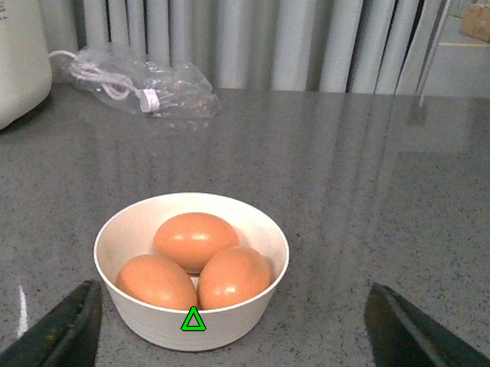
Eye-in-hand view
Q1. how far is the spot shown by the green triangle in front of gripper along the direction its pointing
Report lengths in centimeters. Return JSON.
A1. {"value_cm": 9.1}

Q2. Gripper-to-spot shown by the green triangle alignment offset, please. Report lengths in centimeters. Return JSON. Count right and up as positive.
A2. {"right_cm": -0.8, "up_cm": -9.9}

